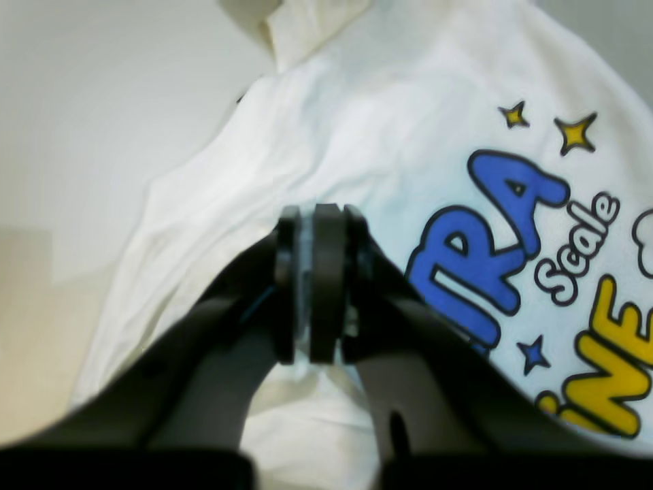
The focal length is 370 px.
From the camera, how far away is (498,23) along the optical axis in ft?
0.854

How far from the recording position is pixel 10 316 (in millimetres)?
178

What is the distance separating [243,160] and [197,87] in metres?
0.053

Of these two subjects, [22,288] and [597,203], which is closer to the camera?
[22,288]

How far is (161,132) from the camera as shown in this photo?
21.0cm

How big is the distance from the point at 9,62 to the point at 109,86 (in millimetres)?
50

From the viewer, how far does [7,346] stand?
0.577 ft

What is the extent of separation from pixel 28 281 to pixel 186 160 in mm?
100

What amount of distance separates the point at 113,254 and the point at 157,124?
0.077 meters

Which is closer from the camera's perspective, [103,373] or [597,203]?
[103,373]

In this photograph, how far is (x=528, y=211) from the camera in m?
0.245

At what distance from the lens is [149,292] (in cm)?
19.5

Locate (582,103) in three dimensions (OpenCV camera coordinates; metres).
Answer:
(0.182, -0.100, 0.263)

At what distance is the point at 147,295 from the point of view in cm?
19.4

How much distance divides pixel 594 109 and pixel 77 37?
336mm

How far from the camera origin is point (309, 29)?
0.234m

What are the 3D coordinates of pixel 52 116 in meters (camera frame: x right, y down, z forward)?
(-0.146, -0.069, 0.195)

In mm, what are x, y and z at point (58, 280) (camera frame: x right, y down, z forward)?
(-137, 18, 186)

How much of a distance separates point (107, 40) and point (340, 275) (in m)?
0.213

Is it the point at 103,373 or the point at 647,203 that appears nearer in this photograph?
the point at 103,373

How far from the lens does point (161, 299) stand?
0.638 ft
